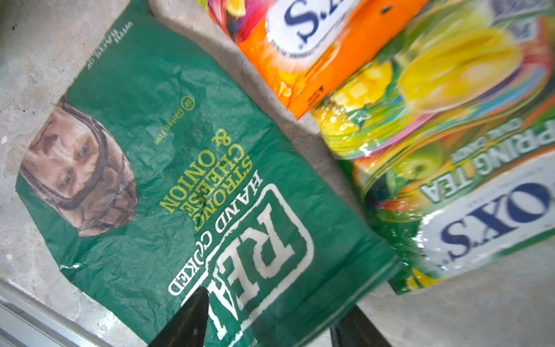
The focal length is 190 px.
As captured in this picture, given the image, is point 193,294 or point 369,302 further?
point 369,302

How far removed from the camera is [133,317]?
148 mm

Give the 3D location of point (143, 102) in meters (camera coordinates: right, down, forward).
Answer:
(-0.084, -0.053, 0.131)

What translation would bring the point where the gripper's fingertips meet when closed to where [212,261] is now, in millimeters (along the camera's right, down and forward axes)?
(-34, -6, 28)

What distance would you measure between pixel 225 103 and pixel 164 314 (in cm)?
15.1

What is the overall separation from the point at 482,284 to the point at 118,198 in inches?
9.79

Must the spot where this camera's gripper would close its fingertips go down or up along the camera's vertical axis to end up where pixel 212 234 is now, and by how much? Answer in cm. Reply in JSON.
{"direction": "up", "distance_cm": 2.1}

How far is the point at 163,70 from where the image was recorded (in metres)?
0.130

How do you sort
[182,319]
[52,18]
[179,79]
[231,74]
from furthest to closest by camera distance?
[52,18]
[231,74]
[179,79]
[182,319]

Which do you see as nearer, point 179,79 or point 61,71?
point 179,79

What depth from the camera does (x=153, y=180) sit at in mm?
133

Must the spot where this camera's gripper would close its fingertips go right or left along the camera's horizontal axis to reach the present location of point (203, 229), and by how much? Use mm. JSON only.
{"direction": "left", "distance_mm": 44}

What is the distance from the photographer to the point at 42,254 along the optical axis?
0.187m

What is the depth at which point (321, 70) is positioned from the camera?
104mm

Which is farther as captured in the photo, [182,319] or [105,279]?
[105,279]

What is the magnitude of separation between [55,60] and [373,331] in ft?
0.993

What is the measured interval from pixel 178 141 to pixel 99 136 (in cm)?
5.5

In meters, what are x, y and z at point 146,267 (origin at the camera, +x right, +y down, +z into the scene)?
(-0.091, 0.057, 0.147)

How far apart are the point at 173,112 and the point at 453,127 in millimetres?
162

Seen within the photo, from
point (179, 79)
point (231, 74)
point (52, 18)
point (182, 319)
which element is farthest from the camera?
point (52, 18)

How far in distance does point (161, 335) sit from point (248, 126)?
0.107 meters

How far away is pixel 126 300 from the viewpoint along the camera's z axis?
14.9 cm

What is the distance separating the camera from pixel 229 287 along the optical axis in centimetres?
10.4

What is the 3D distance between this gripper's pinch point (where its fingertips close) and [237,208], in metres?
0.050

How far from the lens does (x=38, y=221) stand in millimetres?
144

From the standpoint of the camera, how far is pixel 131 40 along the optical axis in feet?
0.436

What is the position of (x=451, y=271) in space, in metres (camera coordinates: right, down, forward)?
(0.102, 0.044, 0.108)
